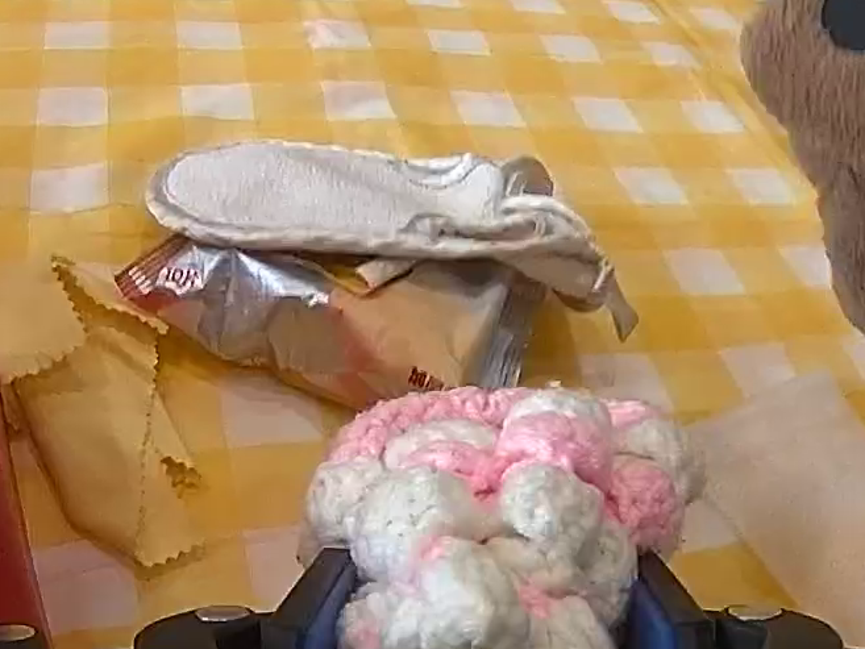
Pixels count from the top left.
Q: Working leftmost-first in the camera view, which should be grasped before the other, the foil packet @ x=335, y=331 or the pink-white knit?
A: the foil packet
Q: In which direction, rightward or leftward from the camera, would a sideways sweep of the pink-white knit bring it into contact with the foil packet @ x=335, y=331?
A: leftward
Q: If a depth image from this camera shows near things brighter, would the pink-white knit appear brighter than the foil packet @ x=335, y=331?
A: yes
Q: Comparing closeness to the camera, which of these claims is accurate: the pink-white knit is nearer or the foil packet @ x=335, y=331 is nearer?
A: the pink-white knit is nearer
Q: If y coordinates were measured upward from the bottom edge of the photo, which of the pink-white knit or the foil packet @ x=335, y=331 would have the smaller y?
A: the pink-white knit
